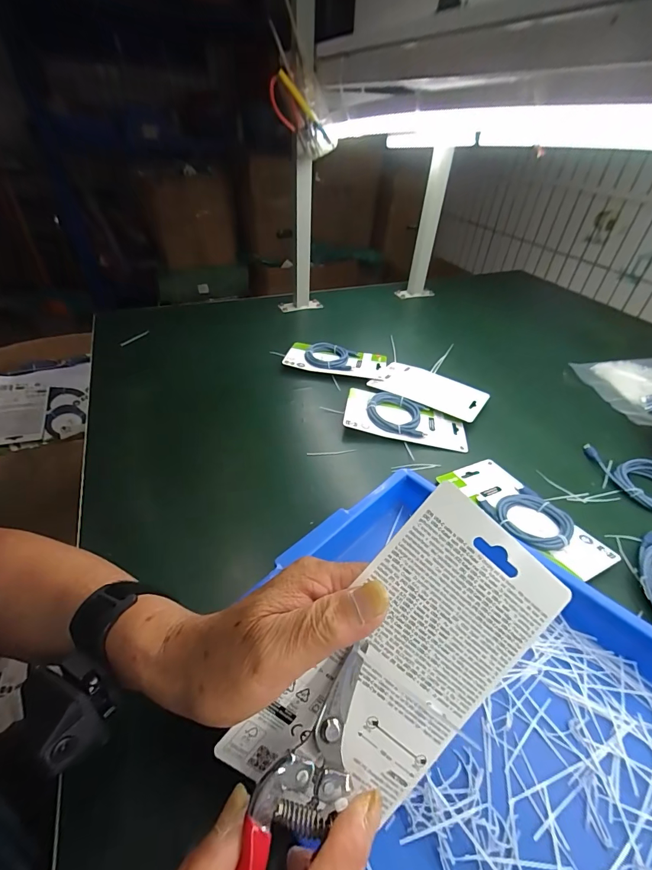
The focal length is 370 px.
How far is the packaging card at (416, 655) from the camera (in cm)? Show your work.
Opposite edges: (483, 510), (255, 780)
Actual size: about 18.4 cm
Size in the image = sqrt((483 - 255)^2 + (780 - 510)^2) = 353 px
Depth = focal length * actual size / size in the image = 370 * 18.4 / 353 = 19.3 cm
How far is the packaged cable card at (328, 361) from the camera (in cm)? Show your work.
Opposite edges: (285, 353), (386, 366)
Actual size: about 18.4 cm
Size in the image = sqrt((386 - 285)^2 + (366 - 353)^2) = 102 px
Depth = focal length * actual size / size in the image = 370 * 18.4 / 102 = 66.7 cm
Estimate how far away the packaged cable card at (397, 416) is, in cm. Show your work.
Opposite edges: (345, 406), (465, 433)
Actual size: about 18.4 cm
Size in the image = sqrt((465 - 345)^2 + (433 - 406)^2) = 123 px
Depth = focal length * actual size / size in the image = 370 * 18.4 / 123 = 55.3 cm
